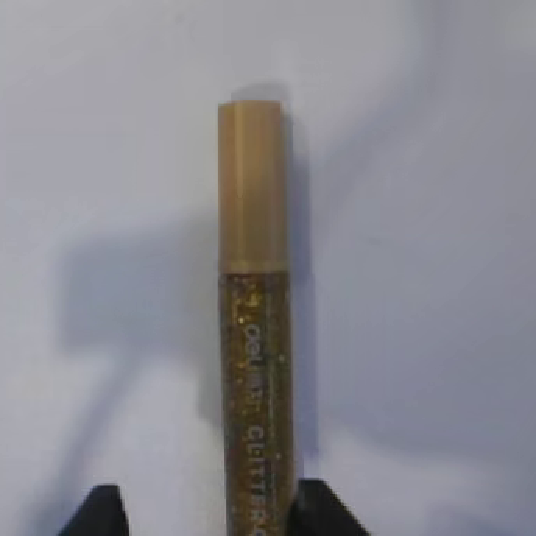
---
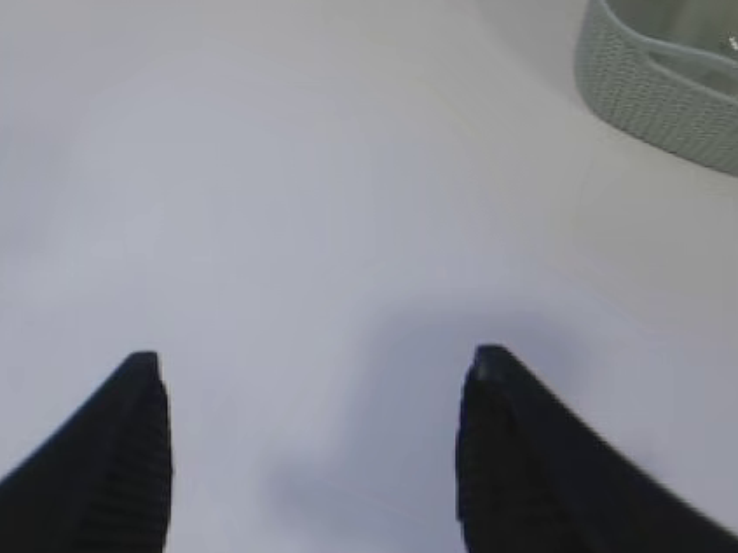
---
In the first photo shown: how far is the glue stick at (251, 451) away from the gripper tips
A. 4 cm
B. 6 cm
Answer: A
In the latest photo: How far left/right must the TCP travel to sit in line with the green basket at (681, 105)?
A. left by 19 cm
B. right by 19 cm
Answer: B
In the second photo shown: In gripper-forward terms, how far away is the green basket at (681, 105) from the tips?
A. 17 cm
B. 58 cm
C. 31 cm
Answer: C
